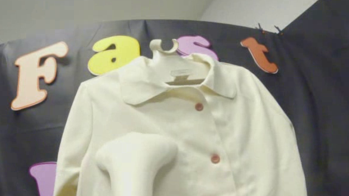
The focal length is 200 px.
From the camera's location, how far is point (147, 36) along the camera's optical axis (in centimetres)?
90.4

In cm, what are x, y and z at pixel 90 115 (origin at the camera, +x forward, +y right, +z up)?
(29.1, -13.2, -2.9)

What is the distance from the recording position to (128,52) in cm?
80.3

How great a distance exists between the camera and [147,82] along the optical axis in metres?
0.325

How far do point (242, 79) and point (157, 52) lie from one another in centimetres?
19.9

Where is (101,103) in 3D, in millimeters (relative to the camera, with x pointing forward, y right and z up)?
(306, -118, -8)

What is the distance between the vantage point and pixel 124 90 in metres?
0.320

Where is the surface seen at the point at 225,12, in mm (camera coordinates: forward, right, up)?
(2014, 628, 1146)

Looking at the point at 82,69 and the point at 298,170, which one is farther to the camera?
the point at 82,69

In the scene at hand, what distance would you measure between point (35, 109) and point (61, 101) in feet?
0.346

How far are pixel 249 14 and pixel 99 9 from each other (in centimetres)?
158.8

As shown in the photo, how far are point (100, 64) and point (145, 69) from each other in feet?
1.557

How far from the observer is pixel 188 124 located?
0.309 metres

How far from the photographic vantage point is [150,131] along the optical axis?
0.286 metres

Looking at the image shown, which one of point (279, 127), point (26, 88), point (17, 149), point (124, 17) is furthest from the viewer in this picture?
point (124, 17)

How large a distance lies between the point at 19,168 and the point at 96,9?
2.106 meters

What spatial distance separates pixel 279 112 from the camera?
1.271 ft

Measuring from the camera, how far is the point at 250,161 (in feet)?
0.988

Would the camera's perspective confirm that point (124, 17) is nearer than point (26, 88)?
No

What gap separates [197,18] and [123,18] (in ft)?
3.277

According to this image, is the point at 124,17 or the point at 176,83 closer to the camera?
the point at 176,83

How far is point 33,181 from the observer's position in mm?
477

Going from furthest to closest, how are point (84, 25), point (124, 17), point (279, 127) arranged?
1. point (124, 17)
2. point (84, 25)
3. point (279, 127)
